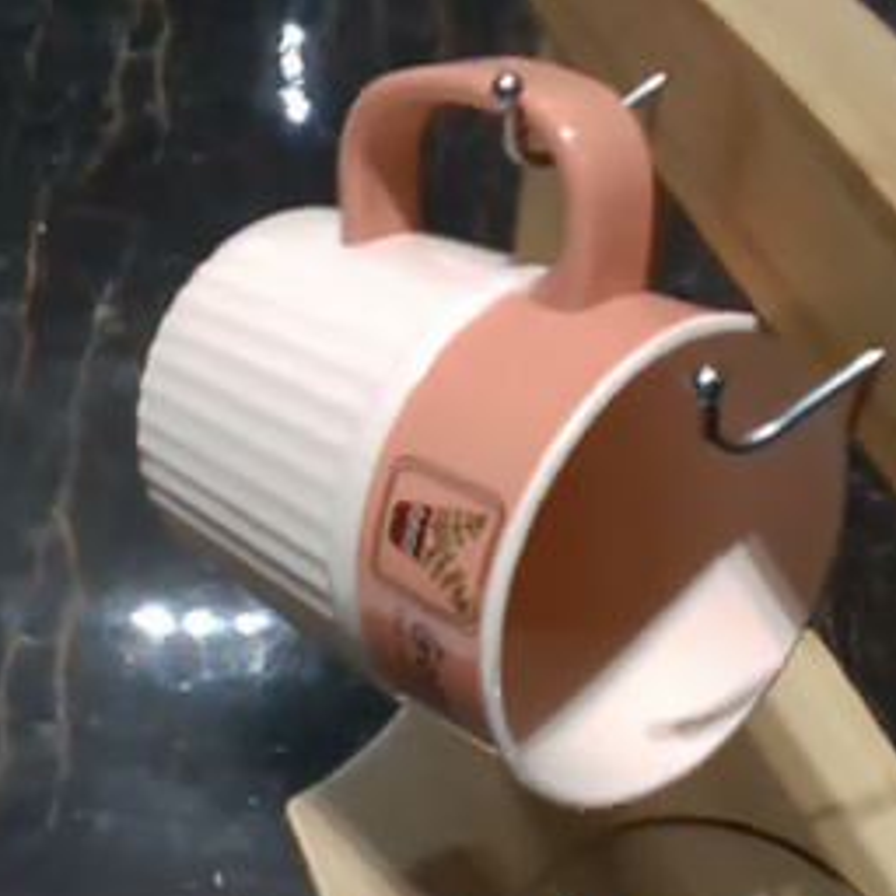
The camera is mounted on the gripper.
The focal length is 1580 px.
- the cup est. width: 3 in
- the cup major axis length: 5 in
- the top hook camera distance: 9 in
